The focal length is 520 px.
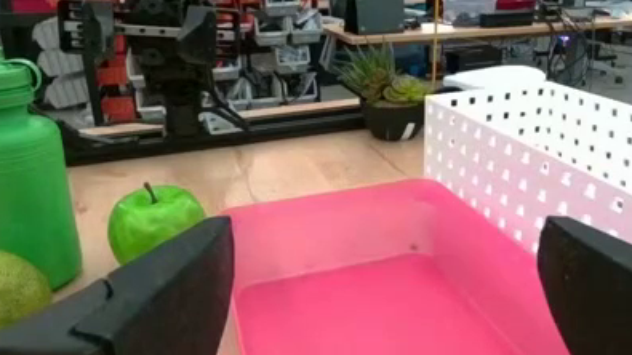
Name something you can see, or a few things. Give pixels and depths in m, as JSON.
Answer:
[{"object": "pink tray", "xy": [396, 319], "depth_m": 0.381}]

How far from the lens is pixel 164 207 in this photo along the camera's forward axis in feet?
1.370

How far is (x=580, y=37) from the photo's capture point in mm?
2793

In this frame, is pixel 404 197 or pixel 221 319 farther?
pixel 404 197

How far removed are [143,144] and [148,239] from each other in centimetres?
36.3

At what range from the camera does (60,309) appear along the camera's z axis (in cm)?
6.8

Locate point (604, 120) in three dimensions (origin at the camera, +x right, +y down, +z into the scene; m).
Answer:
(0.261, -0.051, 0.453)

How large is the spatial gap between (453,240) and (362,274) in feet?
0.265

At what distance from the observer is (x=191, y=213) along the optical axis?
0.424 meters

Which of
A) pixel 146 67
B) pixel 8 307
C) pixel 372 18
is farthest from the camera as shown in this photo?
pixel 372 18

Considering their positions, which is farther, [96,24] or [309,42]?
[309,42]

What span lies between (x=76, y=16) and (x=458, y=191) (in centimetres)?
41.0

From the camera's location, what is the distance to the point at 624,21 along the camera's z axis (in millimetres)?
2522

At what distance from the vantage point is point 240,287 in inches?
16.61

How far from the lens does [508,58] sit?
3416mm

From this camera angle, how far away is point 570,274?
0.091 m

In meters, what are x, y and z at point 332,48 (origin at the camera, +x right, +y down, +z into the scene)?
(0.084, -0.669, 2.649)
